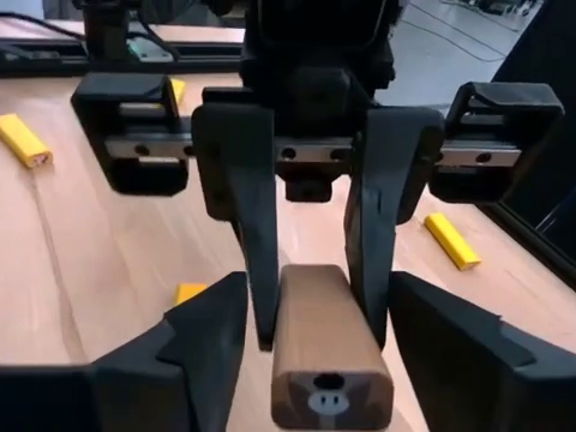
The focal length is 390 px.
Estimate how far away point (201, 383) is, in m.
0.064
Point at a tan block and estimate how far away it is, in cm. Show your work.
Pixel: (327, 336)
Opposite edges: (274, 346), (379, 347)
Span in the image = √((379 - 274)² + (347 - 346)²) = 105 px
Physical span ≈ 2.2 cm
Depth = focal length · physical span / span in the image = 390 · 2.2 / 105 = 8.2 cm
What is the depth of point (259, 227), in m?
0.115
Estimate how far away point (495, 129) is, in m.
0.153
